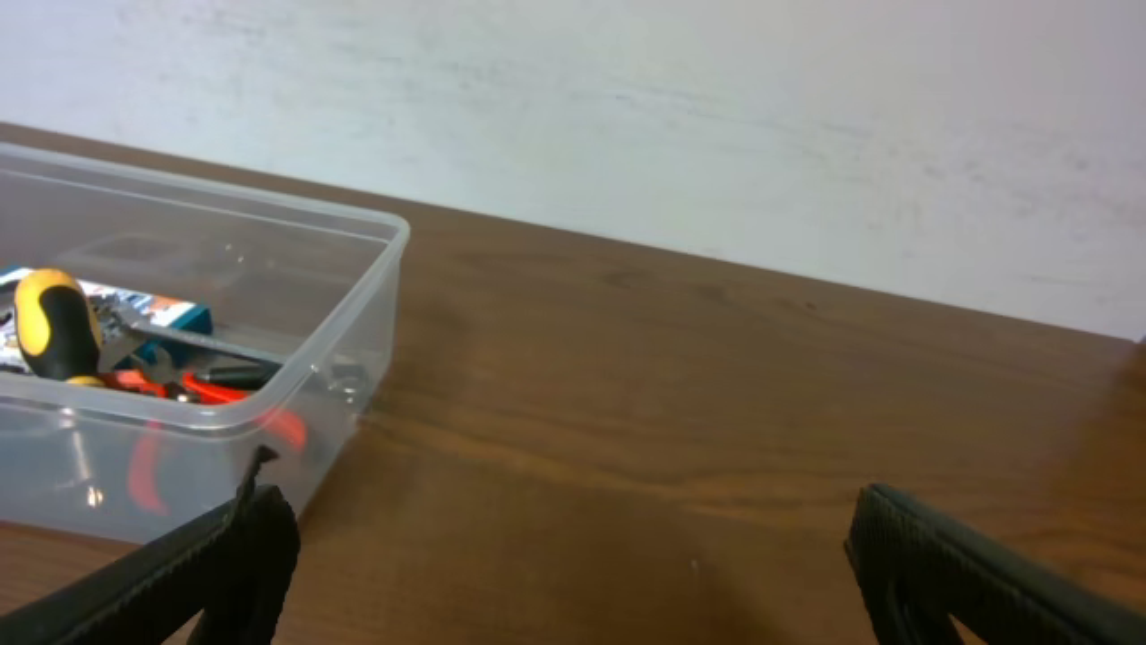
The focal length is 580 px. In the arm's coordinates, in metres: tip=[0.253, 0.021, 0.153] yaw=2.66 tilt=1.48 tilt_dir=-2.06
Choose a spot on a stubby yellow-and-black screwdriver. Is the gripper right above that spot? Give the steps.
Stubby yellow-and-black screwdriver: pixel (58, 325)
Where the gripper would land: below the image
Error right in the image ≈ -0.230 m
Error up in the image ≈ 0.164 m
Image right, in the arm's axes = (cos(yaw), sin(yaw)) = (cos(2.66), sin(2.66)) = (-0.886, 0.463)
Image up, in the arm's axes = (-sin(yaw), cos(yaw)) = (-0.463, -0.886)
Move = error right * image right + error up * image up = -0.230 * (-0.886, 0.463) + 0.164 * (-0.463, -0.886) = (0.128, -0.252) m
New position = tip + move = (0.253, 0.021) + (0.128, -0.252) = (0.381, -0.231) m
Length of the move = sqrt(0.128^2 + (-0.252)^2) = 0.283 m
Lined up (within 0.02 m)? 0.283 >= 0.02, so no
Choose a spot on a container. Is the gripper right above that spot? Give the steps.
Container: pixel (120, 463)
Where the gripper would land: below the image
Error right in the image ≈ -0.151 m
Error up in the image ≈ 0.087 m
Image right, in the arm's axes = (cos(yaw), sin(yaw)) = (cos(2.66), sin(2.66)) = (-0.886, 0.463)
Image up, in the arm's axes = (-sin(yaw), cos(yaw)) = (-0.463, -0.886)
Move = error right * image right + error up * image up = -0.151 * (-0.886, 0.463) + 0.087 * (-0.463, -0.886) = (0.094, -0.147) m
New position = tip + move = (0.253, 0.021) + (0.094, -0.147) = (0.347, -0.126) m
Length of the move = sqrt(0.094^2 + (-0.147)^2) = 0.174 m
Lined up (within 0.02 m)? 0.174 >= 0.02, so no
